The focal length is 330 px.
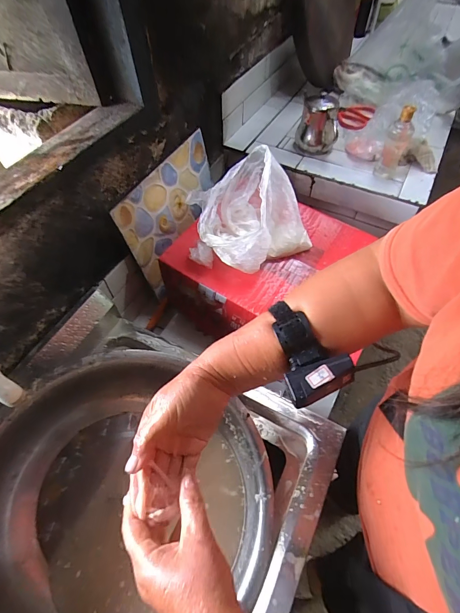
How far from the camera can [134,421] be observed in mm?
578

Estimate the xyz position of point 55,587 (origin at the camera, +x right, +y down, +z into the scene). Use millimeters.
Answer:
(-239, 385, 467)

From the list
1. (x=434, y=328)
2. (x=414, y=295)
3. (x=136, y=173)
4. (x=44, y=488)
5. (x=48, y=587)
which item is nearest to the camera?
(x=434, y=328)

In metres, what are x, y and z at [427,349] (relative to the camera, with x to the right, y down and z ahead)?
(0.156, 0.034, 0.257)

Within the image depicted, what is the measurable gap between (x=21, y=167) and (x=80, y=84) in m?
0.182

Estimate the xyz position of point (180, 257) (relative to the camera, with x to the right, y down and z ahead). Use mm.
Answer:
(-94, -92, 623)

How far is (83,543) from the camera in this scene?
49.3 centimetres

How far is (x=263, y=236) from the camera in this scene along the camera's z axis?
57.0 cm

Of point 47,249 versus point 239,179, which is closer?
point 47,249

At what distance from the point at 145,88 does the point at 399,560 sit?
2.283 feet

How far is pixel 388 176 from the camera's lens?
0.752 meters

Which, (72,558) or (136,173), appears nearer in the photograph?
(72,558)

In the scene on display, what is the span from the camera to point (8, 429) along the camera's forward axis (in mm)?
441

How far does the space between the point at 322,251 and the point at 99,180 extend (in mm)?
430

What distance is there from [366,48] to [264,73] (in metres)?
0.305

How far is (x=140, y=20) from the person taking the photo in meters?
0.526

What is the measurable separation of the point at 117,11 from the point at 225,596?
2.242 feet

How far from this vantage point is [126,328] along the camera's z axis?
64.8cm

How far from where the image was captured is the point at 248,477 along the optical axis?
0.514m

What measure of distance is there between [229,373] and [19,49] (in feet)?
1.977

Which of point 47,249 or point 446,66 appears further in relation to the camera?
point 446,66

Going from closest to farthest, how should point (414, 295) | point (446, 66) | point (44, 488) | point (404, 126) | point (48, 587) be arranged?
point (414, 295) → point (48, 587) → point (44, 488) → point (404, 126) → point (446, 66)

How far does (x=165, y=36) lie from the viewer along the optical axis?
56.6 cm
